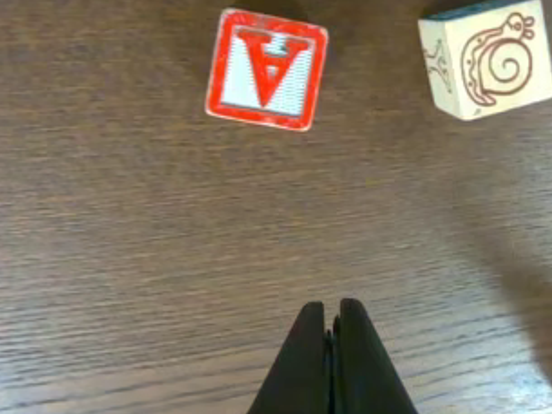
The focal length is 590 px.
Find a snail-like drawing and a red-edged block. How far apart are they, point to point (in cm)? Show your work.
Snail-like drawing: pixel (494, 51), depth: about 17.0 cm
Red-edged block: pixel (270, 47), depth: about 16.1 cm
Difference across the image: about 6.4 cm
Depth difference = 17.0 - 16.1 = 0.9 cm
Total distance = sqrt(difference across the image^2 + depth difference^2) = sqrt(6.4^2 + 0.9^2) = 6.5 cm
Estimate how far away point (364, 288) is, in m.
0.213
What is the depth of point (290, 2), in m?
0.190
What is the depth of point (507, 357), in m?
0.227
